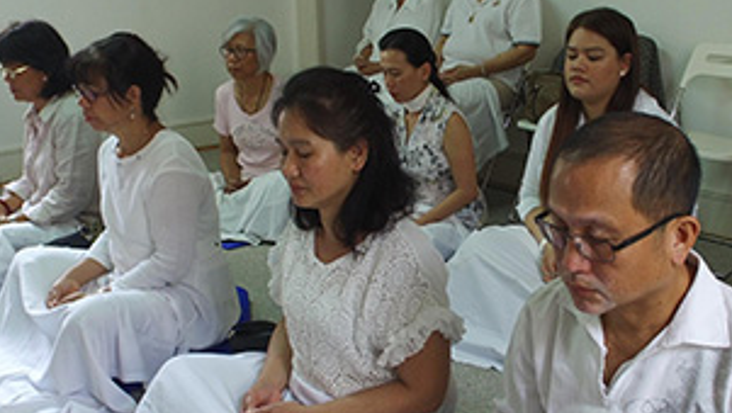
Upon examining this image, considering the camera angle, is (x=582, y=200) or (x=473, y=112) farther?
(x=473, y=112)

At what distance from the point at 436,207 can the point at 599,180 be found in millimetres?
1850

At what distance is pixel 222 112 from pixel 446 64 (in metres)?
1.10

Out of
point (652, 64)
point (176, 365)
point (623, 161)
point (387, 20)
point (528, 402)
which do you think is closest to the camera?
point (623, 161)

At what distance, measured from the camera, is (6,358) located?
2551 mm

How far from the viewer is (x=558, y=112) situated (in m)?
2.49

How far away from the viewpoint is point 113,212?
2.41 metres

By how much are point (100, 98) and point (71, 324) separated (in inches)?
22.4

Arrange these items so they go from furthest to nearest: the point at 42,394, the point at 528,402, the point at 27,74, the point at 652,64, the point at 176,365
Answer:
the point at 652,64 → the point at 27,74 → the point at 42,394 → the point at 176,365 → the point at 528,402

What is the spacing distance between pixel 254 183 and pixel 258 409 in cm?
219

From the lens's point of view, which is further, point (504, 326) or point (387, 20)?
point (387, 20)

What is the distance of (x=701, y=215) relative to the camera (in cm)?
372

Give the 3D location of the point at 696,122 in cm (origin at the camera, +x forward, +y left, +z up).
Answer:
(365, -148, 38)

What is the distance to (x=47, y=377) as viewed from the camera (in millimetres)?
2340

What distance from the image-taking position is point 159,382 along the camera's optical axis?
191 centimetres

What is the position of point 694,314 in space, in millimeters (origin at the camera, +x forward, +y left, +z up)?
(1083, -437, -144)

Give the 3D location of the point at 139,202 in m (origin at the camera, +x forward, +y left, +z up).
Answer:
(2.30, 0.57, 0.01)

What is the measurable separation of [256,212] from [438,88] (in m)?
1.16

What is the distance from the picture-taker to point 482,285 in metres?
2.62

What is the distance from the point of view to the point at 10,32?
3.02 meters

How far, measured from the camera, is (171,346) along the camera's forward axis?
235 centimetres

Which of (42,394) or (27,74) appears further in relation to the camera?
(27,74)

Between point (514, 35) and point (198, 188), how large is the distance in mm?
2120
